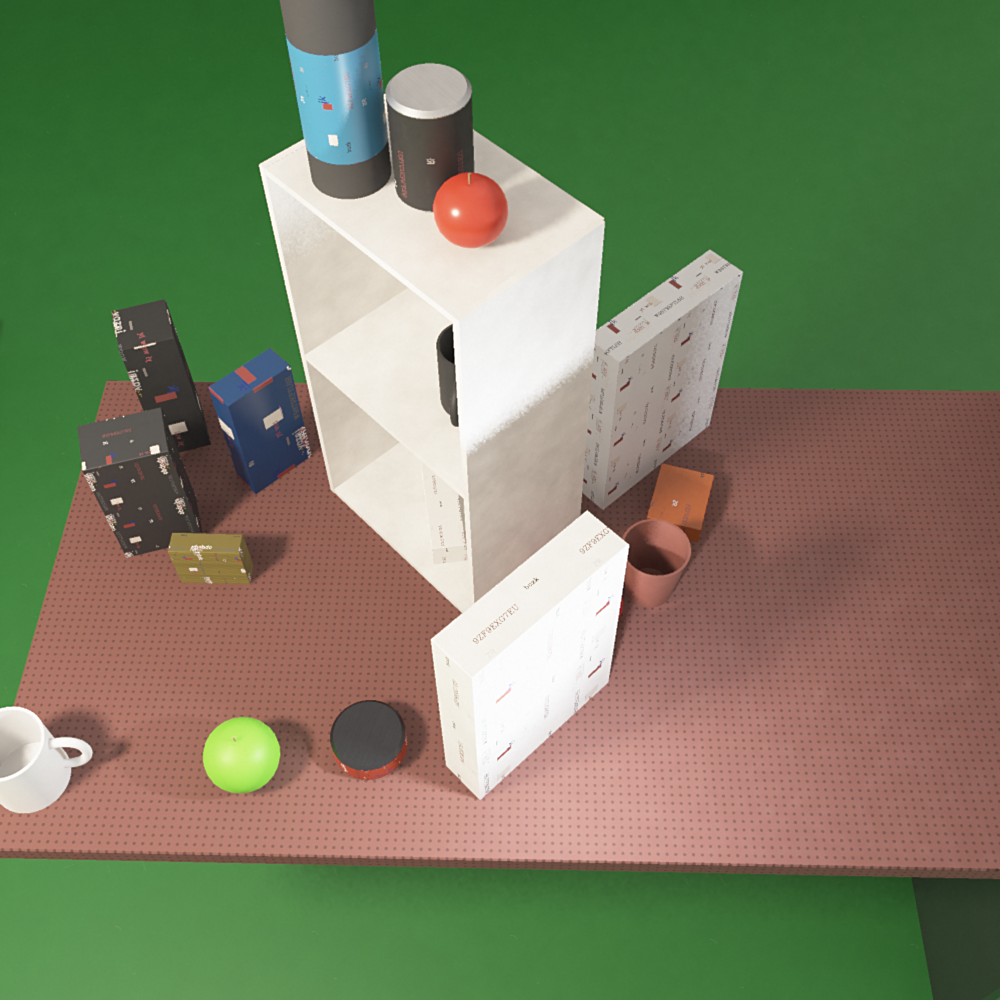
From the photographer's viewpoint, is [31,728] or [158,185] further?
[158,185]

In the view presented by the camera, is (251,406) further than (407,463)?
No

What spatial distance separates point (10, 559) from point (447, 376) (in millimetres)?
1531

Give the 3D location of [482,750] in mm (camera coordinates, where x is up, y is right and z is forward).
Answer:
(-257, -18, 1193)

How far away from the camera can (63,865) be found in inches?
79.65

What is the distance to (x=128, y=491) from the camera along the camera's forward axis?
1379 millimetres

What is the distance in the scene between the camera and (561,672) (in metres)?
1.223

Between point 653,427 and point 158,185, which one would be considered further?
point 158,185

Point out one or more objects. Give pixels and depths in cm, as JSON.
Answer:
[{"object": "box", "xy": [681, 499], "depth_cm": 148.8}]

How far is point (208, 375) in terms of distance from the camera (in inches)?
105.05

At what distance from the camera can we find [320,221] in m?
1.201

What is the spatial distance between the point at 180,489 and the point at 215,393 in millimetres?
123

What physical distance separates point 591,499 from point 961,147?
2151 mm

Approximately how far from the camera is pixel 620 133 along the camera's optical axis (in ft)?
10.346

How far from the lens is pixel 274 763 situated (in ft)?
4.180

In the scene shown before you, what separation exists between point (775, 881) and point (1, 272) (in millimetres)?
2264

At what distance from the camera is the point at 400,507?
1.513m

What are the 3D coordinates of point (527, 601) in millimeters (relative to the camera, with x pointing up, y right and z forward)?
(-95, 26, 1093)
